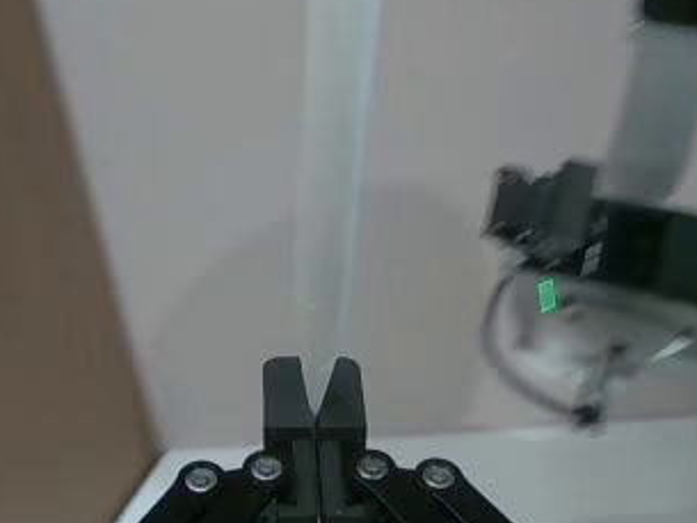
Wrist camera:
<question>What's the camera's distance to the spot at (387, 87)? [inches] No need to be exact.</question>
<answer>30 in</answer>
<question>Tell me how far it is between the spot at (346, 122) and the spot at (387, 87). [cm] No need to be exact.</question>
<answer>62 cm</answer>
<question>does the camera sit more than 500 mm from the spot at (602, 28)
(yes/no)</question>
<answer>Yes</answer>
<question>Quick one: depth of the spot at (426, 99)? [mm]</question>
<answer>756 mm</answer>
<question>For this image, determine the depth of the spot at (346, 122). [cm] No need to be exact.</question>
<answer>15 cm</answer>
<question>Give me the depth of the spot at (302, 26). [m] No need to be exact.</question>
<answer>0.75 m</answer>
